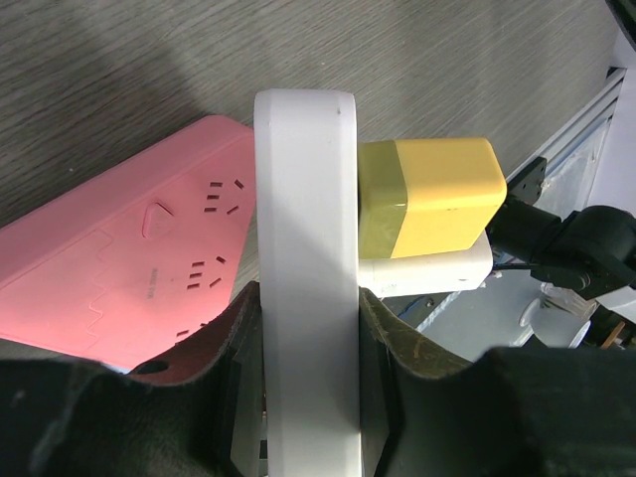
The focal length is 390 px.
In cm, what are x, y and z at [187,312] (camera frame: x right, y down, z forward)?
(-6.9, 3.8, 20.4)

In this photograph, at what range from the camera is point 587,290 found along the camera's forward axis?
1.287 feet

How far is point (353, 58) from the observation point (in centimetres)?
24.1

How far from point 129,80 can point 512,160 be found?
16.20 inches

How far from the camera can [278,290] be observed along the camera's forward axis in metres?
0.115

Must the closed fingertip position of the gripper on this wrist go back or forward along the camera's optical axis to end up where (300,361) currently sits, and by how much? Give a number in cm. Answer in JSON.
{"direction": "back", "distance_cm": 3.3}

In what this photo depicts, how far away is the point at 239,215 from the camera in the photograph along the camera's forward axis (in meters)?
0.202

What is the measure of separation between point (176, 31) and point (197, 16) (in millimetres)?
12

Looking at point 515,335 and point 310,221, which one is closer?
point 310,221

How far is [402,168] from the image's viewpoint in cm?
12.1

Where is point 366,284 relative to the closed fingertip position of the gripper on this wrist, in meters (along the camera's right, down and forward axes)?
(0.022, -0.001, 0.008)

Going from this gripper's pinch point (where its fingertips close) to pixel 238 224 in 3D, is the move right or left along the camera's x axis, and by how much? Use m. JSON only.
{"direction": "left", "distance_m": 0.039}

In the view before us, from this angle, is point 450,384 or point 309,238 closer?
point 450,384

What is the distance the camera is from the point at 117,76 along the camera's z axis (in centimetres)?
16.6

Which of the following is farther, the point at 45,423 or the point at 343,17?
the point at 343,17

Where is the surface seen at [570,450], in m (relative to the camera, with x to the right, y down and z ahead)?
(0.019, 0.016, 0.030)

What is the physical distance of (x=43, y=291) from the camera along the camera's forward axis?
141mm

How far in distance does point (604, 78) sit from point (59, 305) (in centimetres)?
64.9

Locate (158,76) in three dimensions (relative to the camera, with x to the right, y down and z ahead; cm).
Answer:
(-7.3, -7.5, 17.6)

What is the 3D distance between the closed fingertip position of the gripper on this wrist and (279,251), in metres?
0.039

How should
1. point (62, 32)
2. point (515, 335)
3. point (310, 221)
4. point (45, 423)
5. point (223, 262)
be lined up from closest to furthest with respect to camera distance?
1. point (45, 423)
2. point (310, 221)
3. point (62, 32)
4. point (223, 262)
5. point (515, 335)

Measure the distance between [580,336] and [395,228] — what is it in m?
0.786

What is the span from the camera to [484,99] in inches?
13.95

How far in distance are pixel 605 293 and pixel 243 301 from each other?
40.1 cm

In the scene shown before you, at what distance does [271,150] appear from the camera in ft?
0.360

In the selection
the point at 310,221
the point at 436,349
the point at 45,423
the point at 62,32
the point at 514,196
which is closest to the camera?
the point at 45,423

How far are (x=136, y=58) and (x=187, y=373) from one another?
155 mm
